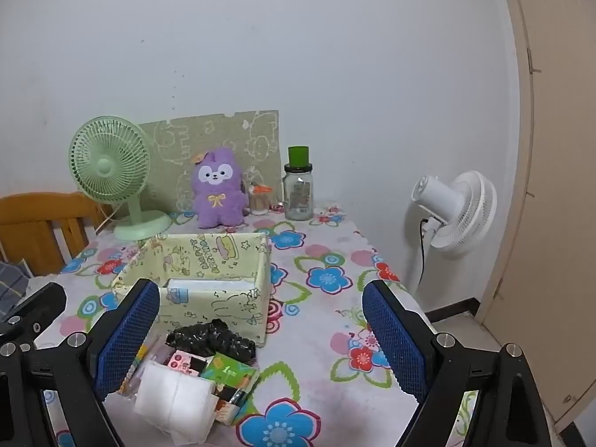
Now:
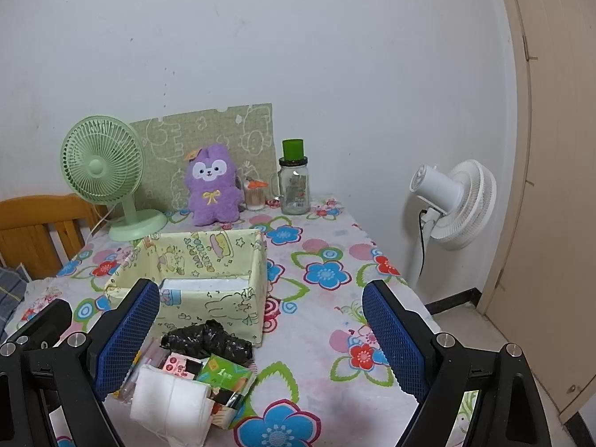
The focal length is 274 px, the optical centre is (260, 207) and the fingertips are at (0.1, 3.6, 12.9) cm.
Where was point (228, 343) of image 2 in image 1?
[233, 341]
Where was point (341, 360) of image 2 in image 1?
[341, 362]
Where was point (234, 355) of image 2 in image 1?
[238, 353]
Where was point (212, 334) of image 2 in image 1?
[217, 333]
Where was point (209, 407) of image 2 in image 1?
[213, 403]
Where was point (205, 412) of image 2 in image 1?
[209, 408]
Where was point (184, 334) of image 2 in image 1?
[190, 332]
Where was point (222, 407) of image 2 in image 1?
[226, 403]
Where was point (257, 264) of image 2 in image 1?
[262, 266]
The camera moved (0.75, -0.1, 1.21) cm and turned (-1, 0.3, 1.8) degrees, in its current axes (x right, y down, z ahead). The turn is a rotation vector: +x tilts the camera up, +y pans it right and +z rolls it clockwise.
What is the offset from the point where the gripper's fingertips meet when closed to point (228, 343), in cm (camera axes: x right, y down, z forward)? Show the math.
Match in image 1: (233, 341)
Lens distortion: too large to triangulate
Estimated depth ≈ 27.2 cm
Right of the camera ≈ -3.5 cm
Down from the camera ≈ 14.8 cm
From the fingertips = (right, down, depth) − fingertips = (-3.5, 14.8, 27.2) − (0.1, 3.6, 12.9) = (-3.6, 11.2, 14.3) cm
Would closing now pinch that exact spot? no
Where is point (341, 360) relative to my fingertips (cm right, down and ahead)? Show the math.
Match in image 1: (341, 362)
Lens distortion: too large to triangulate
Estimated depth ≈ 27.9 cm
Right of the camera ≈ 9.6 cm
Down from the camera ≈ 18.2 cm
From the fingertips = (right, down, depth) − fingertips = (9.6, 18.2, 27.9) − (0.1, 3.6, 12.9) = (9.5, 14.6, 15.0) cm
Would closing now pinch that exact spot? no
